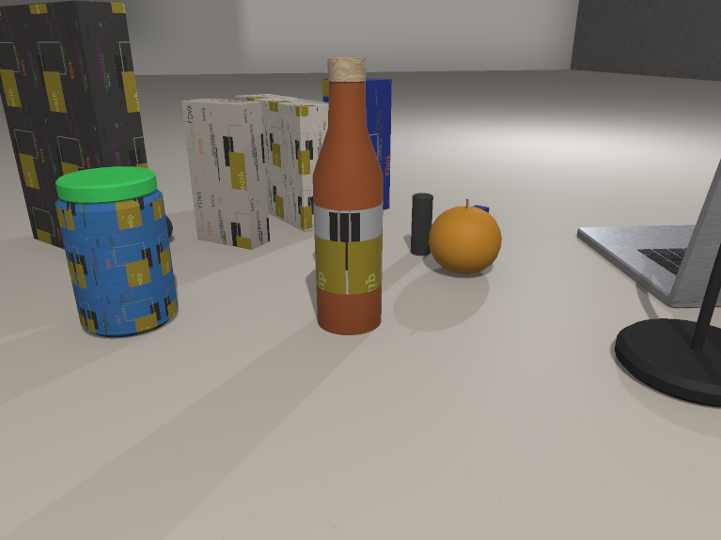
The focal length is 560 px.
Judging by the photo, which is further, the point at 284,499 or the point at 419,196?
the point at 419,196

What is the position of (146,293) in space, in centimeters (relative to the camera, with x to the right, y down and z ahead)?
(-18.7, 2.0, 48.7)

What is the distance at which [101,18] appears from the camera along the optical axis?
1.842ft

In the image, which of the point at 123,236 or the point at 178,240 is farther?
the point at 178,240

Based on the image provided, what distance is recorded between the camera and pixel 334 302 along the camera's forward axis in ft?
1.61

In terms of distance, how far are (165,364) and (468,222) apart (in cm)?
33.0

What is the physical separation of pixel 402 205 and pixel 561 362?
0.49m

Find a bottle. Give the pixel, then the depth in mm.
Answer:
(348, 208), 455 mm

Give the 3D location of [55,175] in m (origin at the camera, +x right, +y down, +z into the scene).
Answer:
(-0.361, -0.112, 0.662)

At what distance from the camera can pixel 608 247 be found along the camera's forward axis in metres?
0.68

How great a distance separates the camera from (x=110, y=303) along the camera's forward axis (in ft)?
1.57

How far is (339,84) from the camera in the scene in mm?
435

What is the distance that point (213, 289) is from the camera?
1.943 feet

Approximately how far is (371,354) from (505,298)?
0.18 metres

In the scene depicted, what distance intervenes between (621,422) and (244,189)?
478 mm

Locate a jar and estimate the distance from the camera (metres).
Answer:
[117, 250], 0.462 metres

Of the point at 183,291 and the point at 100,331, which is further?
the point at 183,291

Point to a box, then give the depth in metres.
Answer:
(65, 96), 0.598 metres

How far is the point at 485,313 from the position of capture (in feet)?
1.77

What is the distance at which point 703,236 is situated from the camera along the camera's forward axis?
503mm
